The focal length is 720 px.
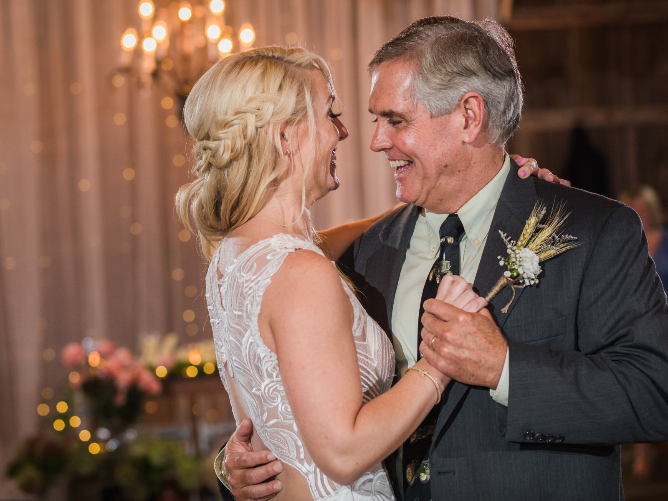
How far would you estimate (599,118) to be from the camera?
652cm

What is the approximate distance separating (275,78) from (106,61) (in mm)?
5090

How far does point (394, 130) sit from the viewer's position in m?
2.13

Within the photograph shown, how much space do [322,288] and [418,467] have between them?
66cm

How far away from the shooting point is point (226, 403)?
6235mm

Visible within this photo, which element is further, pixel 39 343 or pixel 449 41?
pixel 39 343

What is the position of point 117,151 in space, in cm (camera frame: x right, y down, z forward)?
(-192, -88, 637)

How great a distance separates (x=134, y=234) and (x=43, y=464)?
245 cm

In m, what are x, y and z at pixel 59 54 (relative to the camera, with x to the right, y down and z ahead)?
(-2.40, -1.71, 6.24)

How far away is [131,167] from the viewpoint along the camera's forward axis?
251 inches

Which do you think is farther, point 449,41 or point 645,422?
point 449,41

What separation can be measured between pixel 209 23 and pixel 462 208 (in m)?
3.17

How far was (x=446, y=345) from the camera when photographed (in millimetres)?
1689

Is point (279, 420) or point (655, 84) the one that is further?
point (655, 84)

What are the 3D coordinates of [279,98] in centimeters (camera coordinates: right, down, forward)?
(-13, -37, 175)

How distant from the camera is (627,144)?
6548mm

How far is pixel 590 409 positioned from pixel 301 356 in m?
0.70

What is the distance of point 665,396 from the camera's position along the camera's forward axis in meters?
1.72

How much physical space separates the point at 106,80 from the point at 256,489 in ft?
17.4

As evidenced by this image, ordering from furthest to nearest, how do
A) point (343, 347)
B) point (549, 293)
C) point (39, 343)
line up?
point (39, 343)
point (549, 293)
point (343, 347)

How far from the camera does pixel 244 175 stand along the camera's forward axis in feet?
5.80

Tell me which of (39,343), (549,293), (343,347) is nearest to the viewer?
(343,347)

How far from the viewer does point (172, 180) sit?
6.43 meters
